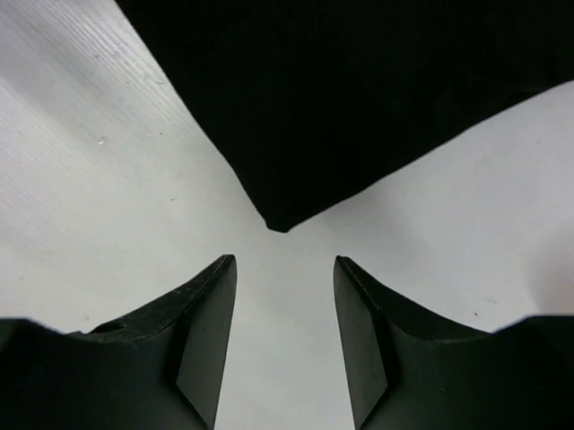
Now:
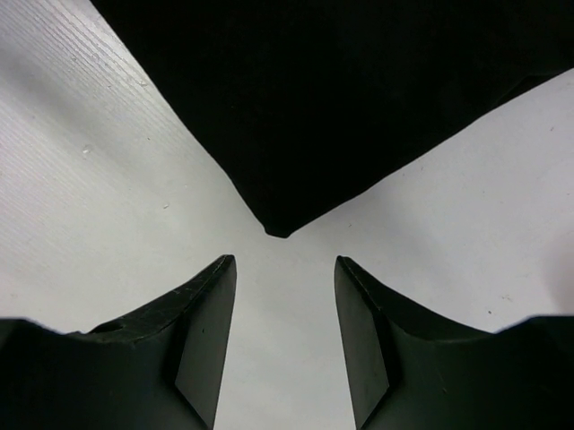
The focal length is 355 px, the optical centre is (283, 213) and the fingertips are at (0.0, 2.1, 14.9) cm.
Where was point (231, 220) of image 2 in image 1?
[234, 214]
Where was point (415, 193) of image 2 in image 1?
[409, 196]
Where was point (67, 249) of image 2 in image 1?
[77, 236]
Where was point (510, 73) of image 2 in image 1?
[500, 87]
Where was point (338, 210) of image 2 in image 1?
[336, 209]
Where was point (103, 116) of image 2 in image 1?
[120, 110]
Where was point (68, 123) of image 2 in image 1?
[86, 115]
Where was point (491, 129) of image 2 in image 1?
[482, 139]
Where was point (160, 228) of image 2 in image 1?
[167, 220]
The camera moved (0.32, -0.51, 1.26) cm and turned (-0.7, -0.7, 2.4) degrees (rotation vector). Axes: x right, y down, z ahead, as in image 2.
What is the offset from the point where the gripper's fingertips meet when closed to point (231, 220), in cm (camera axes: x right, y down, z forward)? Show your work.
Match in image 1: (234, 214)
Lens distortion: small
With the camera's turn undone = (234, 214) rotated by (0.7, 0.7, -2.4) degrees = (238, 212)
Disparity in y = 212 − 220 = -8 px, too small to triangulate
Estimated depth ≈ 22.2 cm
Right of the camera = (x − centre x) × depth / focal length = (231 − 283) × 22.2 / 355 = -3.3 cm
Down from the camera = (y − centre y) × depth / focal length = (220 − 213) × 22.2 / 355 = 0.4 cm
Offset = (right, down, depth) − fingertips = (-3.3, 0.4, 22.2) − (0.0, 2.1, 14.9) = (-3.3, -1.7, 7.3) cm
Between the fingers? no
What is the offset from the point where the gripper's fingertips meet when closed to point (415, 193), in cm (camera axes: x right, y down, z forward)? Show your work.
Match in image 1: (409, 196)
Lens distortion: small
With the camera's turn undone = (409, 196) rotated by (0.7, 0.7, -2.4) degrees = (413, 186)
Disparity in y = 186 − 193 = -7 px, too small to triangulate
Estimated depth ≈ 22.0 cm
Right of the camera = (x − centre x) × depth / focal length = (415 − 283) × 22.0 / 355 = 8.2 cm
Down from the camera = (y − centre y) × depth / focal length = (193 − 213) × 22.0 / 355 = -1.2 cm
Offset = (right, down, depth) − fingertips = (8.2, -1.2, 22.0) − (0.0, 2.1, 14.9) = (8.2, -3.3, 7.1) cm
Between the fingers? no
